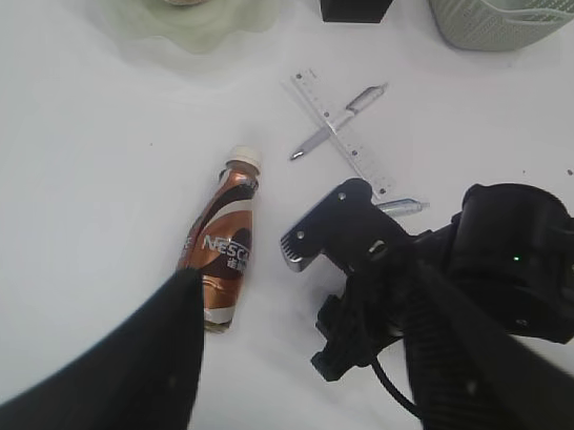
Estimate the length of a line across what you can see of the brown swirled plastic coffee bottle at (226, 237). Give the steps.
Actual span ≈ 5.2 cm
Opposite edges: (192, 228), (251, 245)
Span in the image = √((251 - 192)² + (245 - 228)²) = 61 px
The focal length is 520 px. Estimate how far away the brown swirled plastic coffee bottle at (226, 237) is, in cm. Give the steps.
Depth = focal length · actual span / span in the image = 520 · 5.2 / 61 = 44.3 cm
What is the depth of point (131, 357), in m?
0.081
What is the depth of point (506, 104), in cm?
61.7
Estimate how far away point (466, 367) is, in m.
0.084
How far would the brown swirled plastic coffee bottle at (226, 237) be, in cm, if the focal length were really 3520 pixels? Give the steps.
Depth = focal length · actual span / span in the image = 3520 · 5.2 / 61 = 300.1 cm
